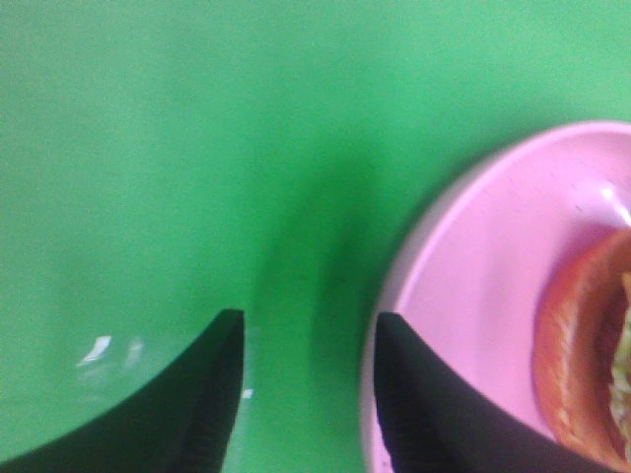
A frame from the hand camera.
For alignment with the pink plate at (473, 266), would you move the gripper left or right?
right
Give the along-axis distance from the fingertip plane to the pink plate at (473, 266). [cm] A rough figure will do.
8cm
